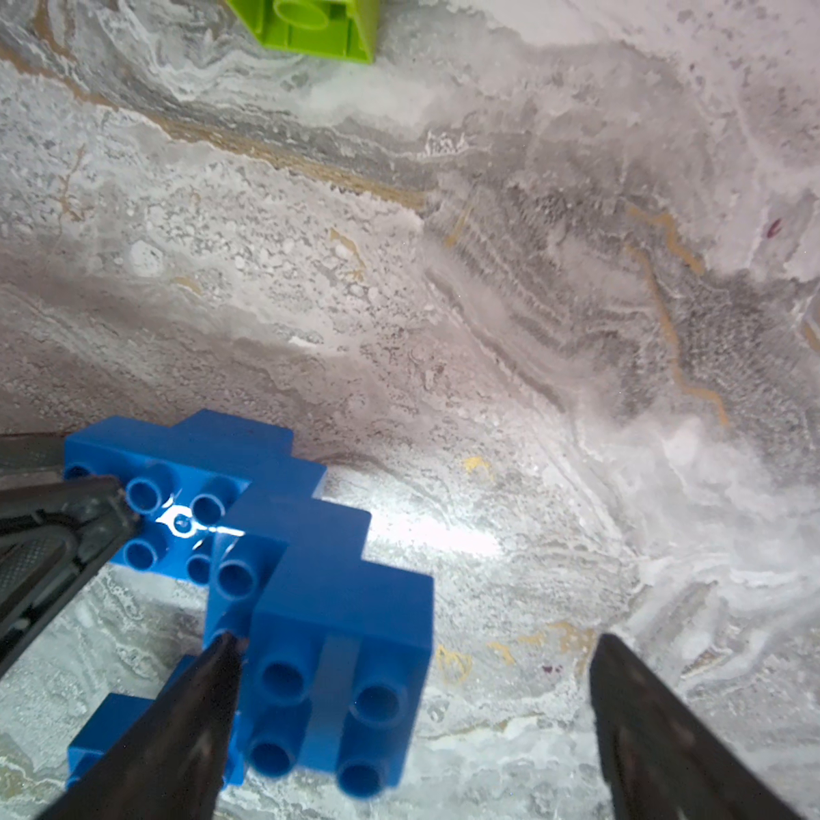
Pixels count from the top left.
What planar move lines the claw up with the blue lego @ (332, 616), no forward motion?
Left 13 millimetres / up 23 millimetres.
